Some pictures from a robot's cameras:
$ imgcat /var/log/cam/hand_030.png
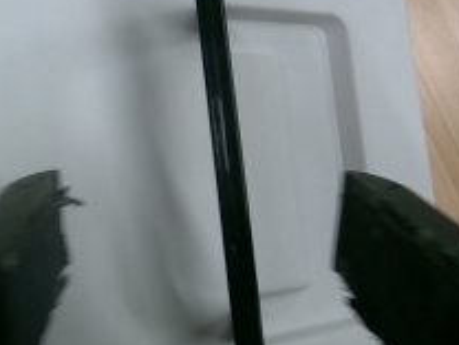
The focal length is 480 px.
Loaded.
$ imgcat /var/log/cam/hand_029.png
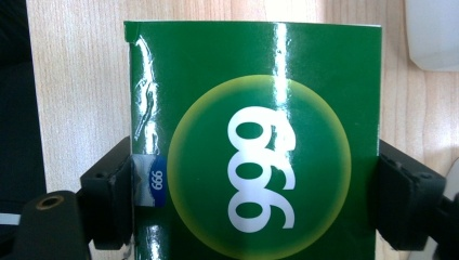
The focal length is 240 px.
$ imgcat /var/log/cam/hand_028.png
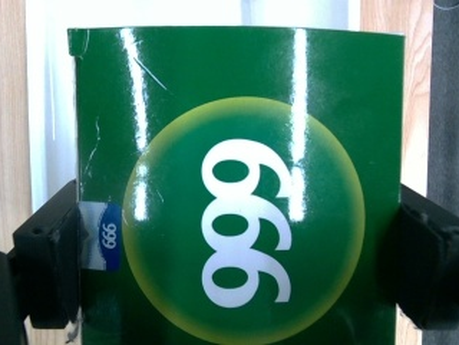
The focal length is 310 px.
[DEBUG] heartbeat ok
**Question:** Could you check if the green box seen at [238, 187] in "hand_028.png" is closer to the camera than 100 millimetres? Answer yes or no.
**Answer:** Yes.

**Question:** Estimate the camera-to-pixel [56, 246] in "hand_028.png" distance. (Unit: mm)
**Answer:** 62 millimetres or so.

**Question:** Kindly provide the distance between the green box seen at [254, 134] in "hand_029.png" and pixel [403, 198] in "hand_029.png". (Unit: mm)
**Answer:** Looks like 45 millimetres.

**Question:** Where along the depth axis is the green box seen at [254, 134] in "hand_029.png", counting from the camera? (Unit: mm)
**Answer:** It's 72 millimetres away.

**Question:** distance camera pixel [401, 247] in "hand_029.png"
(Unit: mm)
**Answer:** 69 millimetres.

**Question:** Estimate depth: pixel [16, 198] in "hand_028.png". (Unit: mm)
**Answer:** Depth: 246 millimetres.

